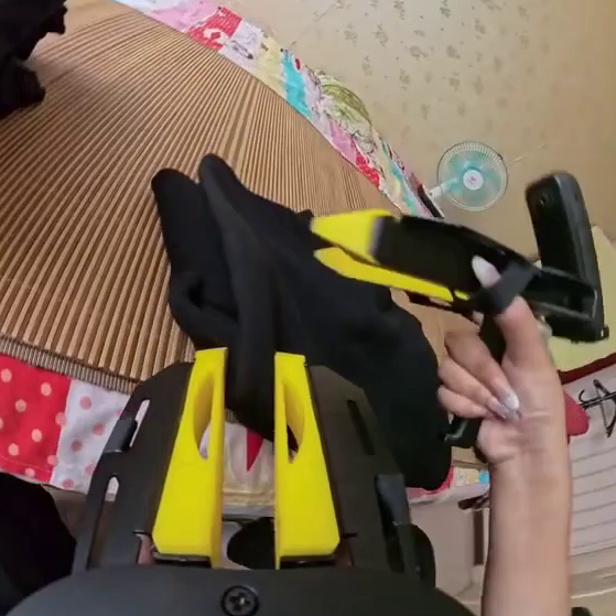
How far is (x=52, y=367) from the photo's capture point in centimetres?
18.8

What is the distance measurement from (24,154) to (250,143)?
0.439m

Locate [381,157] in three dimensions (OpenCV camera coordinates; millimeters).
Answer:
(408, -803, 1568)

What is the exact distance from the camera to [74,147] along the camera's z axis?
28.4 centimetres

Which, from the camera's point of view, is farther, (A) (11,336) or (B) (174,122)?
(B) (174,122)

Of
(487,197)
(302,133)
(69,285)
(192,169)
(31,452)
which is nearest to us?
(31,452)

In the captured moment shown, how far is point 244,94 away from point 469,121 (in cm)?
170.7

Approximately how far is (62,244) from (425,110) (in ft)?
6.929

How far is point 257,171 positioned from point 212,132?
11.1 cm

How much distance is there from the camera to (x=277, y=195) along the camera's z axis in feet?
1.868

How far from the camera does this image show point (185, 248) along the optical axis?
29.7 cm

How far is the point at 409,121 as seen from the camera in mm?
1759

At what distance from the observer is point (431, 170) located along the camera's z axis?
2.013m

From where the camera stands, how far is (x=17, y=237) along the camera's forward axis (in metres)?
0.201

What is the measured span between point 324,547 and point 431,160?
233.8 cm

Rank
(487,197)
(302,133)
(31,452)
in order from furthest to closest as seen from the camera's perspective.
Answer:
(487,197)
(302,133)
(31,452)

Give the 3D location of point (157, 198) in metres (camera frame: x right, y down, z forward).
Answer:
(-0.173, -0.135, 0.332)

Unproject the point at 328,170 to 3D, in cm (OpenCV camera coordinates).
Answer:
(6.8, -39.3, 85.9)

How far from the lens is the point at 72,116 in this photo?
29.6 cm

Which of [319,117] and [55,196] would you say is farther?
[319,117]

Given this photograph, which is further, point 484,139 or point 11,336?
point 484,139

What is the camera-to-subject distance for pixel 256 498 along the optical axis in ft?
1.034

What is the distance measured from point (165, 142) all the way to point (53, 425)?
41.2cm
